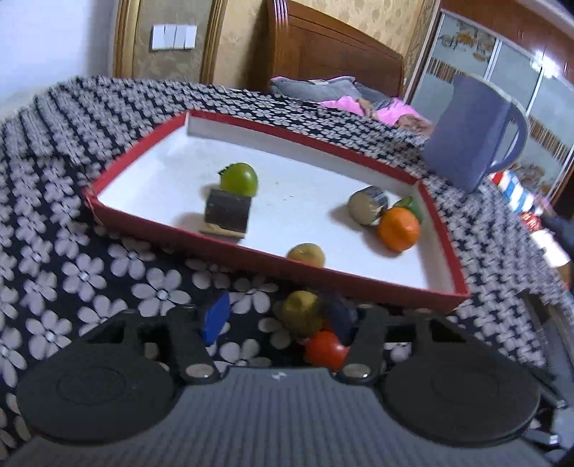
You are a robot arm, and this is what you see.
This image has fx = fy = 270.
the spot at 125,324 → the longan at 301,311 length (centimeters) = 9.9
the spot at 125,324-the longan at 301,311 closer to camera = spot at 125,324
sensor-to-spot at 378,188 distance (centimeters) = 25.7
camera distance difference the spot at 150,80 vs the spot at 226,364 (centimeters) = 36.5
the spot at 486,157 camera distance (centimeters) = 41.1
